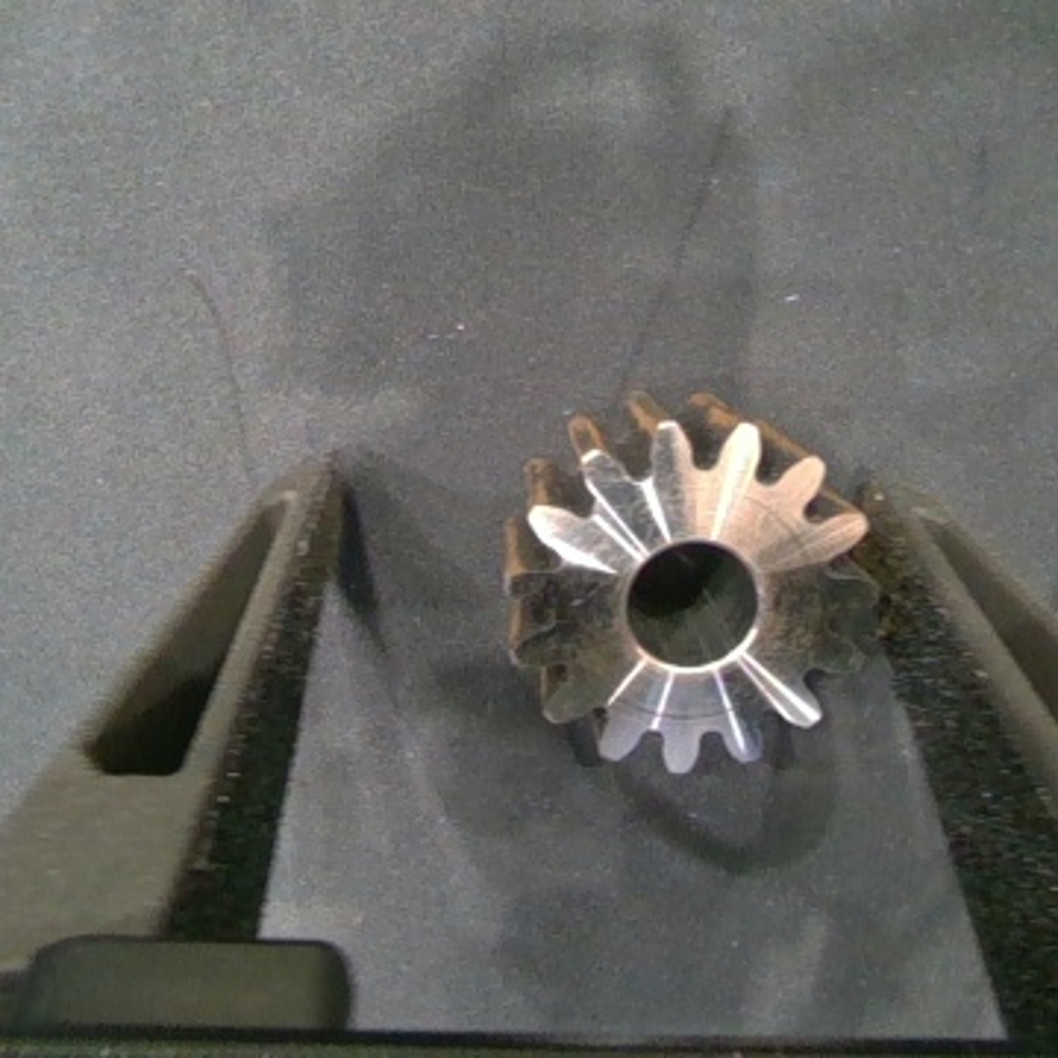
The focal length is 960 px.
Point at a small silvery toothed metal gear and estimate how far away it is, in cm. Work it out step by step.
Pixel: (689, 589)
Edge pixels: (690, 401), (690, 768)
Apparent size = 768 - 401 = 367 px
Physical size ≈ 4.7 cm
Distance from the camera = focal length · physical size / apparent size = 960 · 4.7 / 367 = 12.3 cm
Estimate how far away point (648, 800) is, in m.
0.142
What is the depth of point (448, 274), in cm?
12.2
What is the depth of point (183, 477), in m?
0.128
